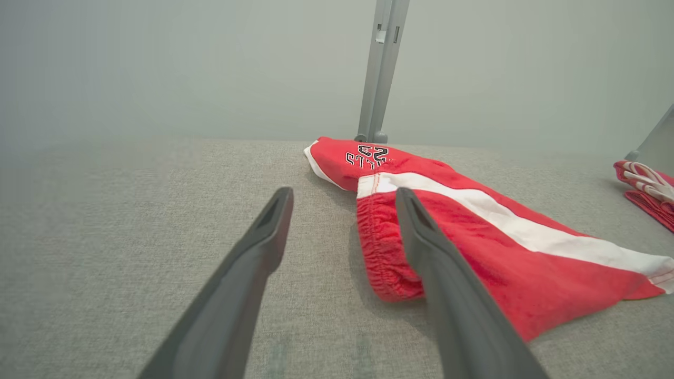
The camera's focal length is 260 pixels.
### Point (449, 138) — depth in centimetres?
Approx. 70.7 centimeters.

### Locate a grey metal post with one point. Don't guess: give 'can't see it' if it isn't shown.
(380, 68)

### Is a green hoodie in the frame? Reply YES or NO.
NO.

